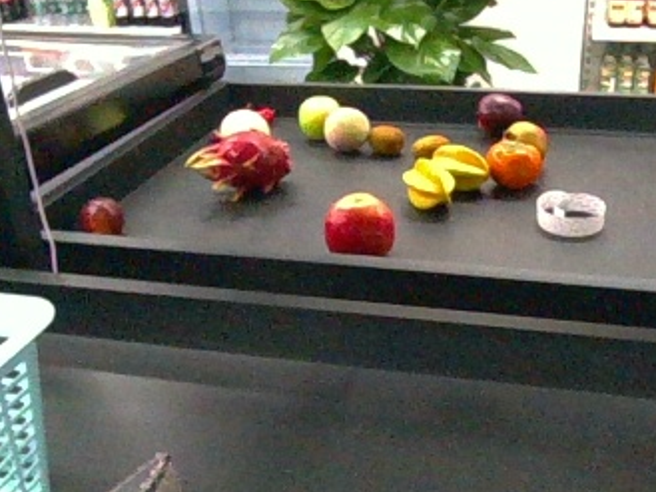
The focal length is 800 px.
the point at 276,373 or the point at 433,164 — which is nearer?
the point at 276,373

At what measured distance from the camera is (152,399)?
84.2cm

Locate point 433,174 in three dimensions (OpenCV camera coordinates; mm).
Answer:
(164, -110, 1221)

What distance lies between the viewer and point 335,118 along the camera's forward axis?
145.2cm

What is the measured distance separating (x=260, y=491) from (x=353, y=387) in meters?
0.16

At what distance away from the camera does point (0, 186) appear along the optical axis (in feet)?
3.25

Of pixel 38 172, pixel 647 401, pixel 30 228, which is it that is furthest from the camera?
pixel 38 172

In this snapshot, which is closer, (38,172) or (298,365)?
(298,365)

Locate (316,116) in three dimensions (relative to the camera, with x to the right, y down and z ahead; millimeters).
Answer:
(-19, -242, 1524)

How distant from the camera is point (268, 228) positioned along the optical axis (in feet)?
3.99

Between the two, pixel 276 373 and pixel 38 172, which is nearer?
pixel 276 373

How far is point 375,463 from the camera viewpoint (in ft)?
2.37

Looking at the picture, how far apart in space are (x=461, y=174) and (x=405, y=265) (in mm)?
365

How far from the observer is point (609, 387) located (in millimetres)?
771

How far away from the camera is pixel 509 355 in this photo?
79.4 cm

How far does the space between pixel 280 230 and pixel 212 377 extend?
1.259ft

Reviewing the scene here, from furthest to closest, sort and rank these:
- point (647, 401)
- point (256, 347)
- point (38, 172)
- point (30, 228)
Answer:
point (38, 172)
point (30, 228)
point (256, 347)
point (647, 401)

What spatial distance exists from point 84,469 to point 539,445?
423 millimetres

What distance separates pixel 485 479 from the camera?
68.8cm

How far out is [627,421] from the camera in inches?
28.84

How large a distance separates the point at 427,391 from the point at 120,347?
0.36 m

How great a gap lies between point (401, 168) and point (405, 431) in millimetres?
714

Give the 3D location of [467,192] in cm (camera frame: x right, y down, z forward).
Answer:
(22.8, -8.7, 128.5)
